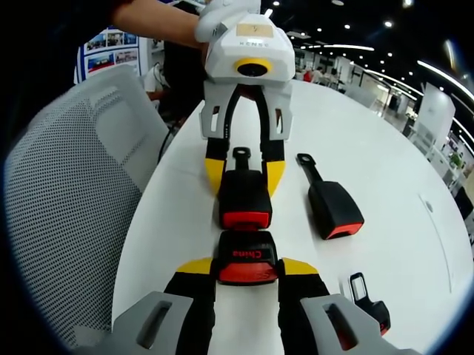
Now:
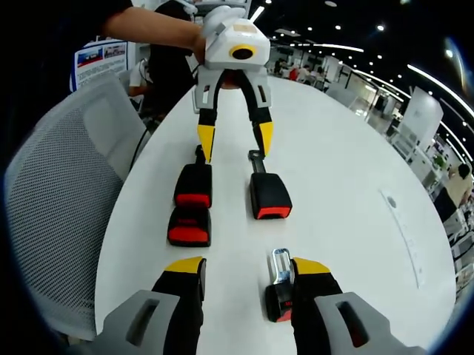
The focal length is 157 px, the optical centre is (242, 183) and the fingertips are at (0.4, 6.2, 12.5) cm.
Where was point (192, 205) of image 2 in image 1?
[247, 227]
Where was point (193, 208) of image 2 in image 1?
[250, 230]
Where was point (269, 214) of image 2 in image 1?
[340, 233]
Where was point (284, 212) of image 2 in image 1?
[354, 229]
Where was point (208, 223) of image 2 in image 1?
[274, 251]
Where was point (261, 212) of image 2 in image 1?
[333, 232]
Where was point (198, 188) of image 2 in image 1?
[251, 204]
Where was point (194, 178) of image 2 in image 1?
[242, 190]
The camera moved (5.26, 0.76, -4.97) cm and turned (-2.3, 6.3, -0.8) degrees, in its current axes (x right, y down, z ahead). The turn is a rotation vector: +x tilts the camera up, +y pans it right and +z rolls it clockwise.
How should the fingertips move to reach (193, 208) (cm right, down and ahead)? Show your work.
In image 1: (250, 230)
Lens distortion: small
Corrected for the turn = (250, 230) rotated by (2.3, -6.3, 0.8) degrees = (232, 223)
Shift in x = 232 - 193 = 39 px
Pixels from centre = 232 - 242 = -10 px
Depth = (focal length · move right - pixels from centre · move ahead) / shift = (157 · 5.26 - (-10) · (-4.97)) / 39 = (825.82 - 49.7) / 39 = 776.12 / 39 = 19.9 cm
Right of the camera ≈ -6.5 cm
Down from the camera ≈ 3.3 cm
Offset = (right, down, depth) - fingertips = (-6.5, 3.3, 19.9) - (0.4, 6.2, 12.5) = (-6.9, -2.9, 7.4) cm
Between the fingers? no
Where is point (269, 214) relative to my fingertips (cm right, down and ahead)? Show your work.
In image 1: (340, 233)
Lens distortion: too large to triangulate
Estimated depth ≈ 20.4 cm
Right of the camera ≈ 3.6 cm
Down from the camera ≈ 4.2 cm
Offset = (right, down, depth) - fingertips = (3.6, 4.2, 20.4) - (0.4, 6.2, 12.5) = (3.2, -2.0, 7.9) cm
Between the fingers? no
